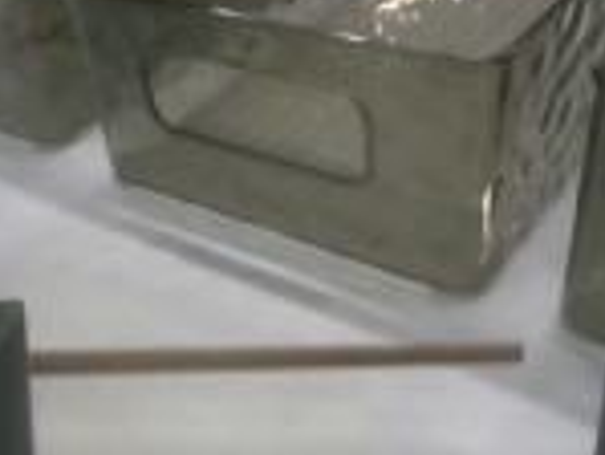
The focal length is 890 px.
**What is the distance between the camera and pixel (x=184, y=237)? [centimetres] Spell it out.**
Thirty centimetres.

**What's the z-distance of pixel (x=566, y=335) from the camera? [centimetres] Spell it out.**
Twenty-five centimetres.

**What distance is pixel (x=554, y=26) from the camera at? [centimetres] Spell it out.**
Twenty-four centimetres.

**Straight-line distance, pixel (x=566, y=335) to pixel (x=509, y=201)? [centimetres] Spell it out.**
Four centimetres.

